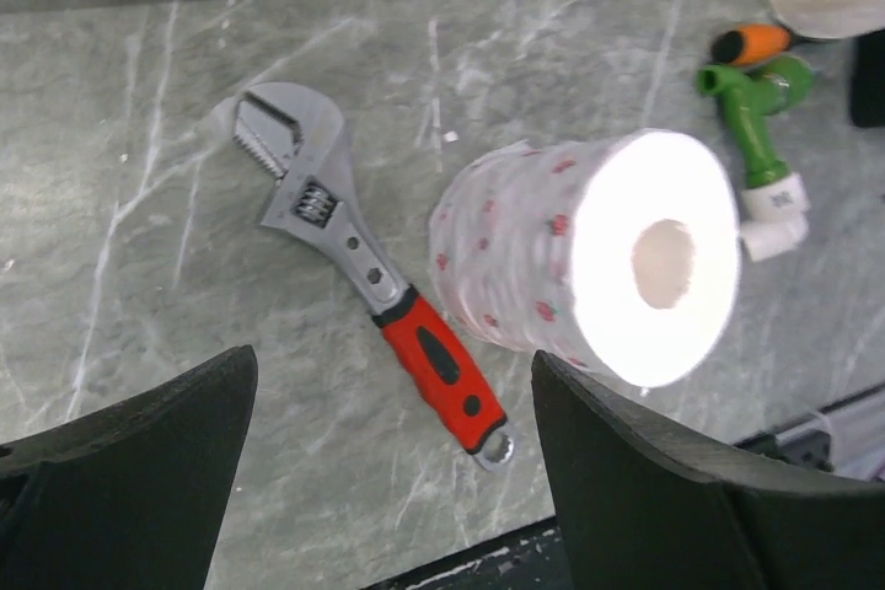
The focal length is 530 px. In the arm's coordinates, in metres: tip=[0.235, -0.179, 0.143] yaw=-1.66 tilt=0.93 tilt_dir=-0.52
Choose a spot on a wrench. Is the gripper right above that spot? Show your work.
Wrench: at (290, 123)
Spot straight below the gripper: (271, 315)
Error right in the picture ≈ 0.005 m
Error up in the picture ≈ 0.091 m
Picture right, in the arm's axes = (cos(yaw), sin(yaw)) = (cos(-1.66), sin(-1.66)) = (-0.089, -0.996)
Picture up, in the arm's axes = (-sin(yaw), cos(yaw)) = (0.996, -0.089)
Move = error right · picture right + error up · picture up = 0.005 · (-0.089, -0.996) + 0.091 · (0.996, -0.089) = (0.090, -0.013) m
Target = tip + move = (0.235, -0.179) + (0.090, -0.013) = (0.325, -0.192) m
Length of the move = √(0.090² + (-0.013)²) = 0.091 m
Lined up (within 0.02 m)? 0.091 ≥ 0.02, so no
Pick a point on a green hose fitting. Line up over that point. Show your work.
Green hose fitting: at (761, 92)
Spot straight below the gripper: (271, 315)
Error right in the picture ≈ 0.343 m
Error up in the picture ≈ 0.153 m
Picture right, in the arm's axes = (cos(yaw), sin(yaw)) = (cos(-1.66), sin(-1.66)) = (-0.089, -0.996)
Picture up, in the arm's axes = (-sin(yaw), cos(yaw)) = (0.996, -0.089)
Move = error right · picture right + error up · picture up = 0.343 · (-0.089, -0.996) + 0.153 · (0.996, -0.089) = (0.122, -0.355) m
Target = tip + move = (0.235, -0.179) + (0.122, -0.355) = (0.357, -0.534) m
Length of the move = √(0.122² + (-0.355)²) = 0.375 m
Lined up before the move (within 0.02 m)? 0.375 ≥ 0.02, so no
